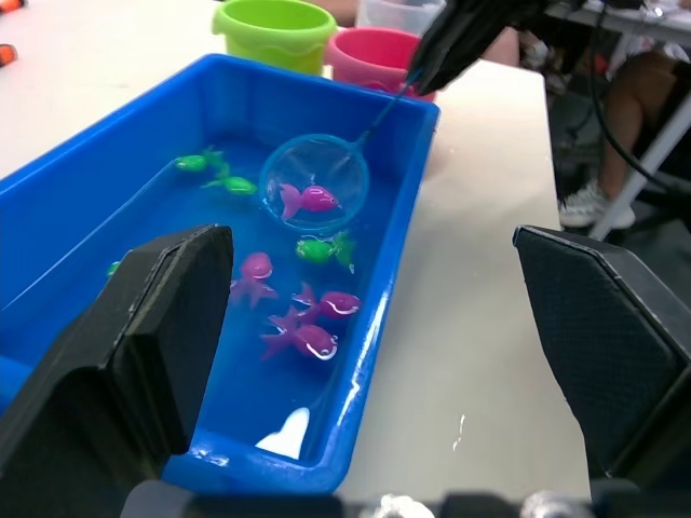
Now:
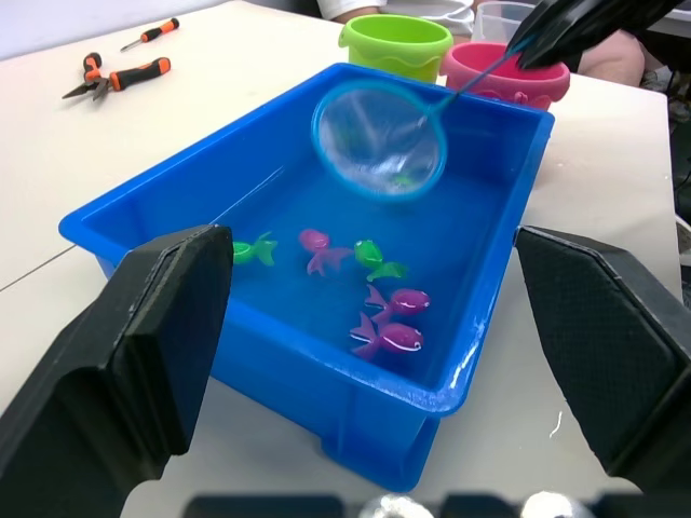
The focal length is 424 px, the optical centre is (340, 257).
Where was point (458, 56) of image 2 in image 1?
[342, 45]
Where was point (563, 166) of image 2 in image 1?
[454, 152]
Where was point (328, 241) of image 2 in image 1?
hidden
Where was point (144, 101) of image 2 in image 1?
out of view
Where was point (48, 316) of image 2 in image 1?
out of view
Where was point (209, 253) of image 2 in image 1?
on the gripper
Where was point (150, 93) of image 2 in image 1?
out of view
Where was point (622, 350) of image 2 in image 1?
on the gripper
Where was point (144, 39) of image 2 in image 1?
out of view
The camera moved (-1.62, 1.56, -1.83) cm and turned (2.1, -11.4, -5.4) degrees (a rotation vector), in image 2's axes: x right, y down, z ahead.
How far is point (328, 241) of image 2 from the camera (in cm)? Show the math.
In image 1: hidden, so can't triangulate
Depth ≈ 27.7 cm
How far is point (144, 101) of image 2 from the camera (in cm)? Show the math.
In image 1: out of view, so can't triangulate
Depth ≈ 47.0 cm
